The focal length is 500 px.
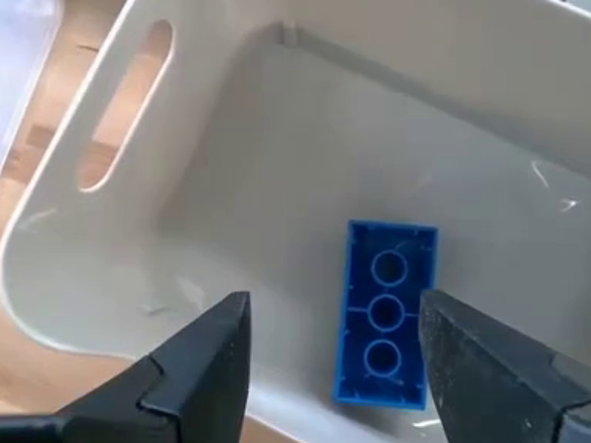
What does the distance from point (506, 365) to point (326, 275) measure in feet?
0.456

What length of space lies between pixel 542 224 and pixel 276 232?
0.109 meters

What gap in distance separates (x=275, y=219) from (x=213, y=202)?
2.7cm

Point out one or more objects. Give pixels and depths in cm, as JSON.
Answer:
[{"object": "white plastic bin", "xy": [252, 131], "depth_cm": 21.3}, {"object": "blue studded brick", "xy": [386, 315], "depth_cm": 18.2}]

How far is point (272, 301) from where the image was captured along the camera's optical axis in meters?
0.209

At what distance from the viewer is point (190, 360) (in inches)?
2.86

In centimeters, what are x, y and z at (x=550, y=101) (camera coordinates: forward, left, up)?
(16.9, -8.6, 4.1)

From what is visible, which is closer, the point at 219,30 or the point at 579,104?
the point at 579,104

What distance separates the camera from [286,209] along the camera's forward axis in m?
0.212

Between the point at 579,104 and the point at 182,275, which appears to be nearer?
the point at 579,104

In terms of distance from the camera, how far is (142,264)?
211mm

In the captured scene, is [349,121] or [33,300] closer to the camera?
[33,300]

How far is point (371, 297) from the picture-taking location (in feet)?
0.600

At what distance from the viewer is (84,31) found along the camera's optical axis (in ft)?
0.736

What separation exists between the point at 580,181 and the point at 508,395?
162mm

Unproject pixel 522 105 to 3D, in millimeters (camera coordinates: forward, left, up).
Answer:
(180, -82, 42)

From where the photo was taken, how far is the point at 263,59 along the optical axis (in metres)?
0.212

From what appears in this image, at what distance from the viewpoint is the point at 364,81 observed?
0.210 m
